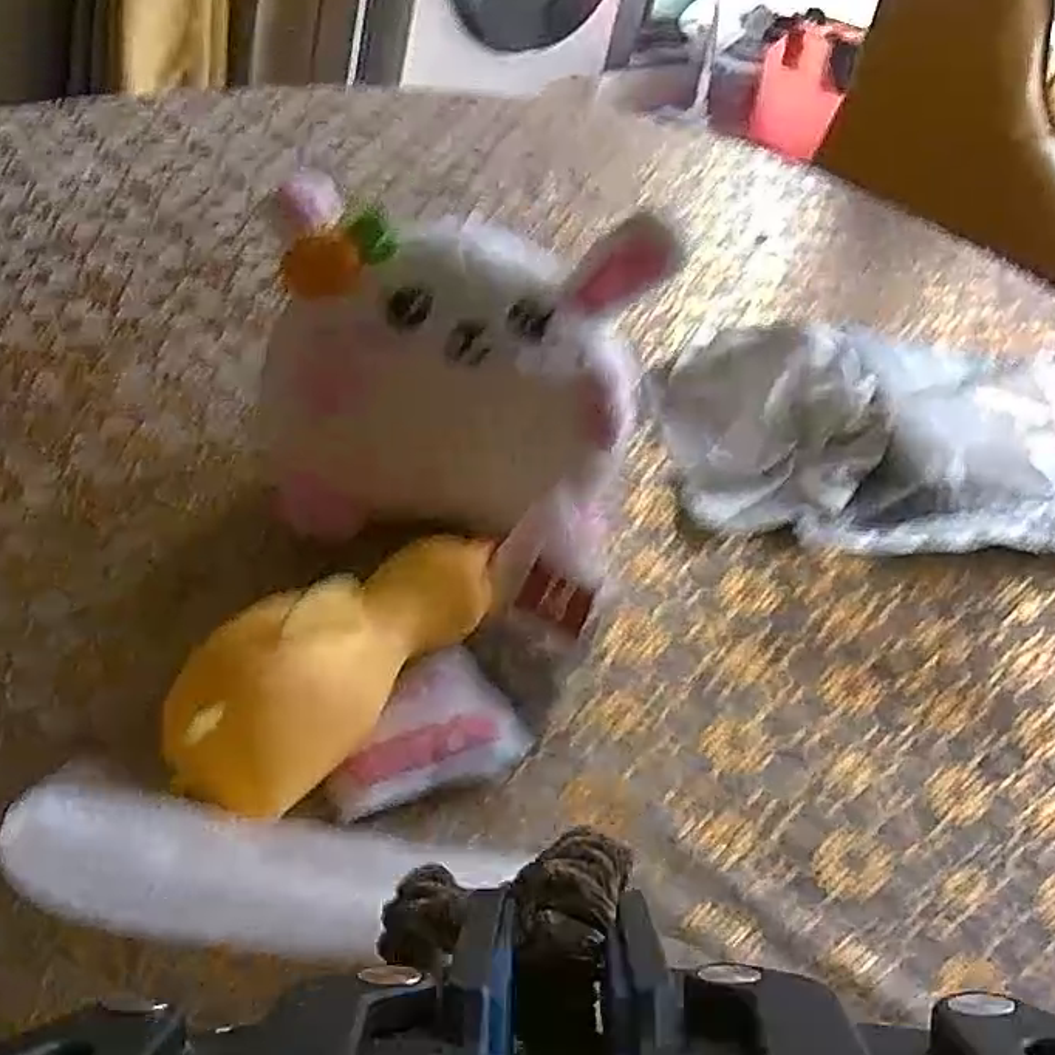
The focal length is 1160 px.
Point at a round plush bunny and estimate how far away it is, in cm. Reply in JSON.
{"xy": [450, 376], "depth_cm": 30.5}
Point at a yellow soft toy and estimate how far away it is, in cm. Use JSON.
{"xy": [277, 696], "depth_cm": 25.0}
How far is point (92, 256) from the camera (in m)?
0.45
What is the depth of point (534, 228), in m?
0.55
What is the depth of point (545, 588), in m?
0.31
